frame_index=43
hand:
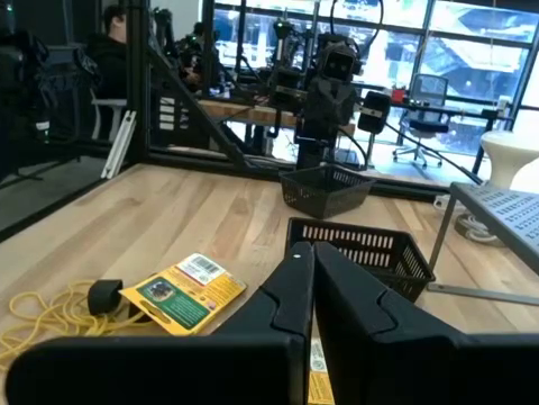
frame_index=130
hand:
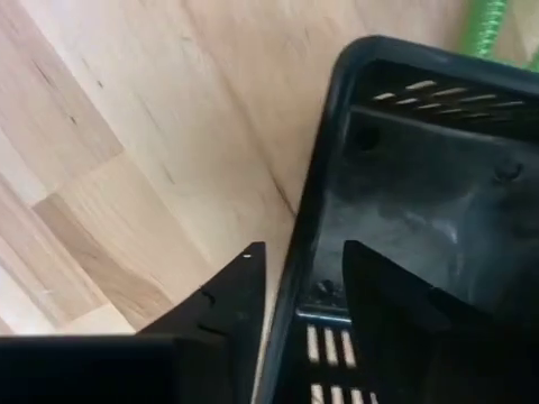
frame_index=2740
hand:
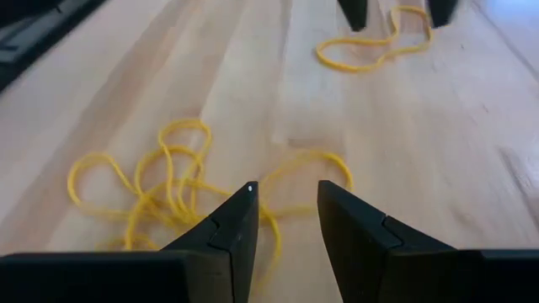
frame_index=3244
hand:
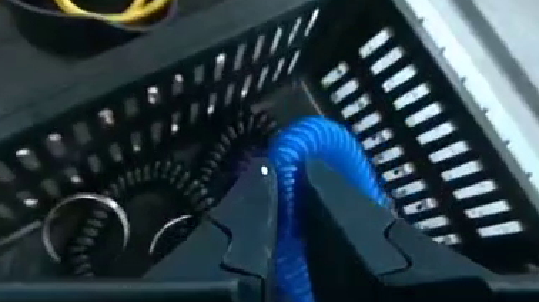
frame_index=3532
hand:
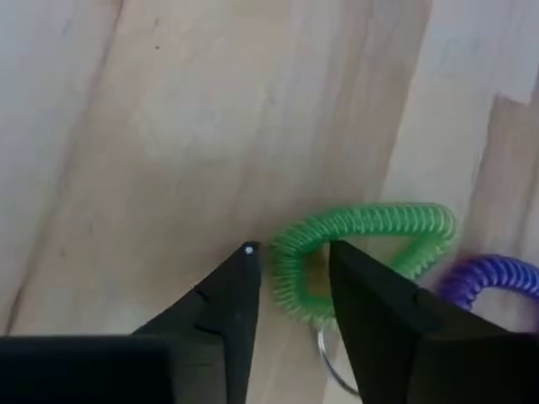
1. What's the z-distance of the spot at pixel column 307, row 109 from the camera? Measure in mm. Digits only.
125
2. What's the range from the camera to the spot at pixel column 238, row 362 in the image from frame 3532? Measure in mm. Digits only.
70
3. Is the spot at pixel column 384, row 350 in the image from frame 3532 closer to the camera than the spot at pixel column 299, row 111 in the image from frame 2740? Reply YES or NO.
YES
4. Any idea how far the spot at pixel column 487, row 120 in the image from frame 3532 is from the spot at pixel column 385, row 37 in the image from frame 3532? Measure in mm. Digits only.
50
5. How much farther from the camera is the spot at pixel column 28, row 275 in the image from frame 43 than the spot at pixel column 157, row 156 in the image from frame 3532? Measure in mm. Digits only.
272
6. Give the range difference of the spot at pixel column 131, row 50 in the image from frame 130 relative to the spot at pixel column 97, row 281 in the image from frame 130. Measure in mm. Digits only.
-30
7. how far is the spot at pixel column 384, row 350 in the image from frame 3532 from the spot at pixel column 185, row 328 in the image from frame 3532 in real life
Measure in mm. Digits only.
40
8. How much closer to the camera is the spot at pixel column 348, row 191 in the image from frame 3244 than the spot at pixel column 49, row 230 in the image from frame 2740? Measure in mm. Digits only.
36
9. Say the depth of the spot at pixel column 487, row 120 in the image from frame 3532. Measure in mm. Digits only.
137
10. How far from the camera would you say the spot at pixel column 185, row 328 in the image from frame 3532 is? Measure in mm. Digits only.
61
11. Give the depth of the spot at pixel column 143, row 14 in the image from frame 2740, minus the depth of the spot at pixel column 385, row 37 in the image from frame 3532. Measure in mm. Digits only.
132
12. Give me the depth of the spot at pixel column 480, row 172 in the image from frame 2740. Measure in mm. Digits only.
149
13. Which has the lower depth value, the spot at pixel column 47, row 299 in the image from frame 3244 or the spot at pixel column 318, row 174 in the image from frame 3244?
spot at pixel column 47, row 299 in the image from frame 3244
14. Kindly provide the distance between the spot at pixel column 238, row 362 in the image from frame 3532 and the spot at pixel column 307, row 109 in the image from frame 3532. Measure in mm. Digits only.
85
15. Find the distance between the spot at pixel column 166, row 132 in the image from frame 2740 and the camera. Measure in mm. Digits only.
165
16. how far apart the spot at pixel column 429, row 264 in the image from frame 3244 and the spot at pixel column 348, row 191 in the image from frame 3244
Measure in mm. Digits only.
27
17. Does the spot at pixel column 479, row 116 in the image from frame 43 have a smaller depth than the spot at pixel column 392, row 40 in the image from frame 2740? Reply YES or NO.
NO
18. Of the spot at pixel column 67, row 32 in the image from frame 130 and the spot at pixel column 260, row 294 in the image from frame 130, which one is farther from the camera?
spot at pixel column 67, row 32 in the image from frame 130
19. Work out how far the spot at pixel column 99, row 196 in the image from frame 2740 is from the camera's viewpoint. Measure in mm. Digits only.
138
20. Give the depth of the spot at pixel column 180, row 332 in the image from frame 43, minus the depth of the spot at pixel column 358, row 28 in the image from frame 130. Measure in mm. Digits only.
188
